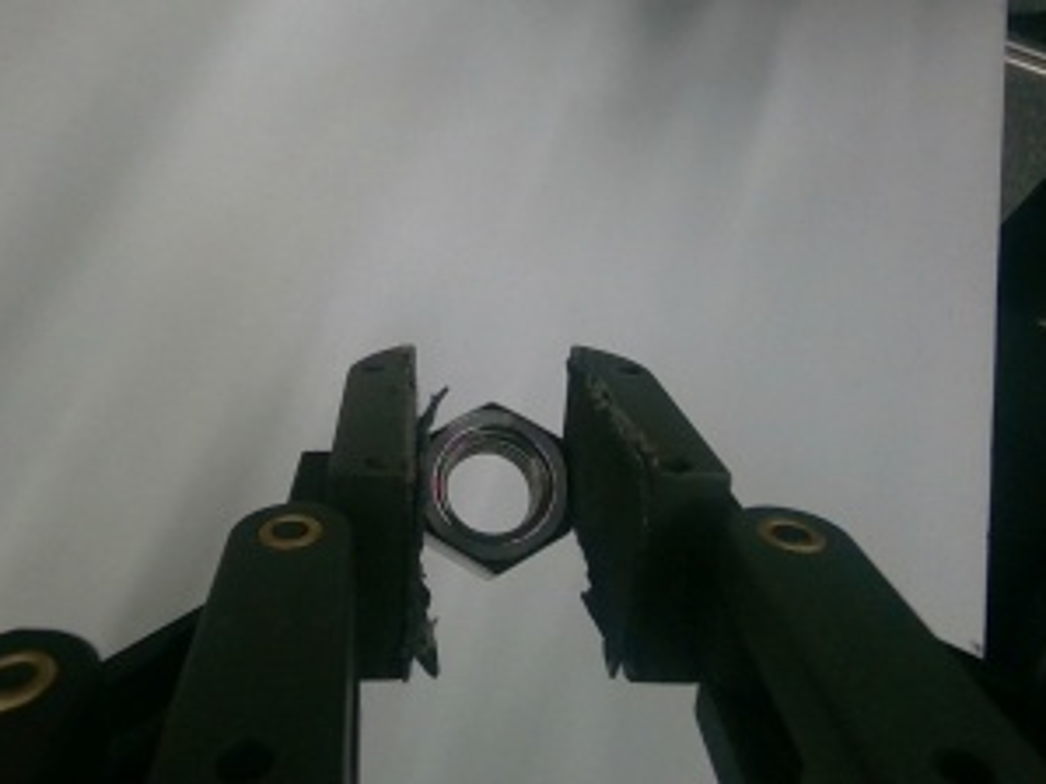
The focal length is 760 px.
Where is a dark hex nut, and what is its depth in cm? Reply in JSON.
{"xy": [491, 428], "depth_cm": 9.2}
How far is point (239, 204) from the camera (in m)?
0.18
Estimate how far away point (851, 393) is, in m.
0.18
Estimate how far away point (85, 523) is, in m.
0.15
